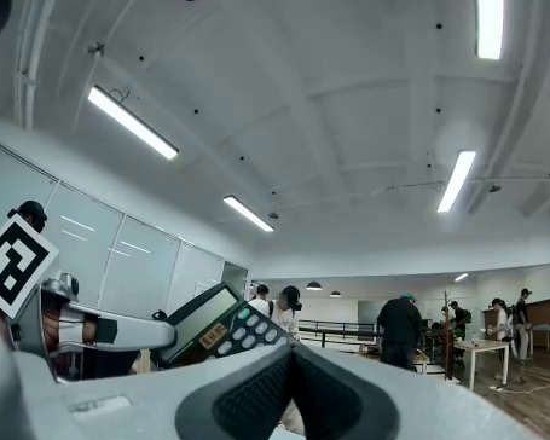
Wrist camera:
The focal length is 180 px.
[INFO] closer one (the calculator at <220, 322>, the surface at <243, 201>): the calculator at <220, 322>
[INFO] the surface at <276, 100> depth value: 2.29 meters
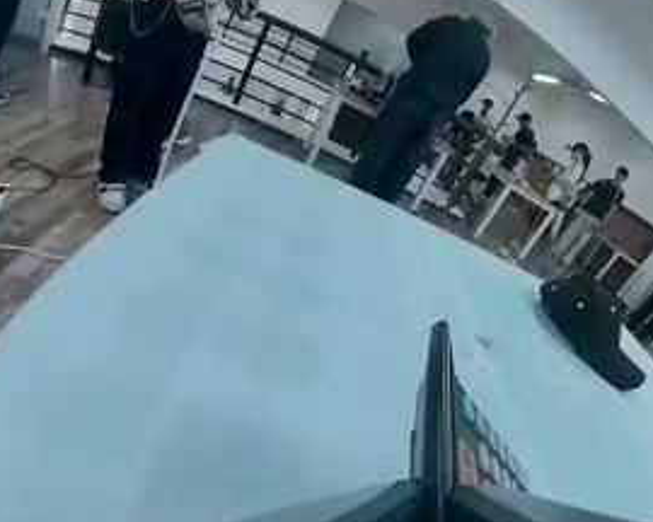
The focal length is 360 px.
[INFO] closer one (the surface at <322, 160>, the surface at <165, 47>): the surface at <165, 47>
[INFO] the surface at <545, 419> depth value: 0.35 meters
